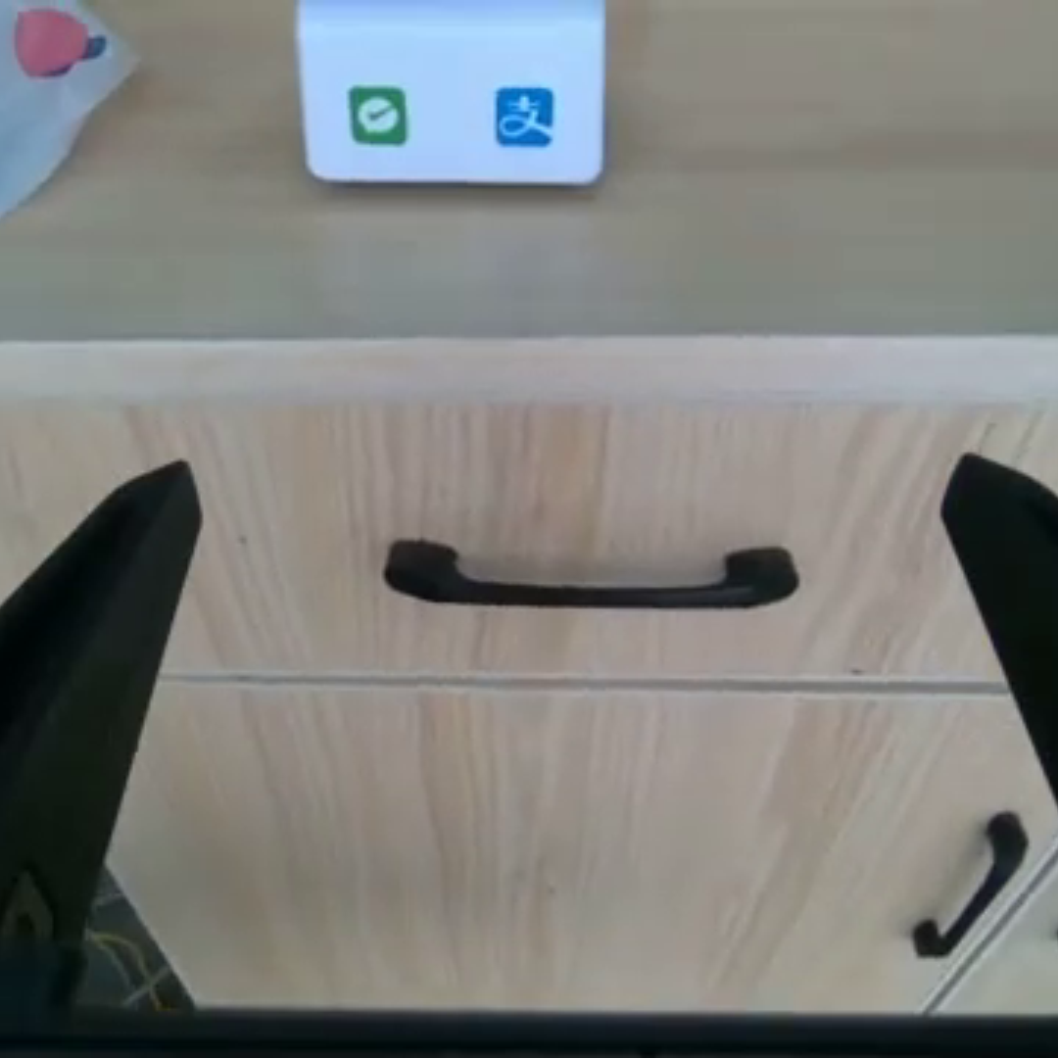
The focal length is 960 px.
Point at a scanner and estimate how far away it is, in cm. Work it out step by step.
Pixel: (454, 86)
Edges: (301, 92), (603, 92)
Span in the image = 603 - 301 = 302 px
Physical span ≈ 9.2 cm
Depth = focal length · physical span / span in the image = 960 · 9.2 / 302 = 29.2 cm
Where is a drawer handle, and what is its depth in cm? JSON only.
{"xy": [592, 595], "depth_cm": 31.1}
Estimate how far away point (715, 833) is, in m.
0.46
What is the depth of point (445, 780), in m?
0.42
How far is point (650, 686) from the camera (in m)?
0.37
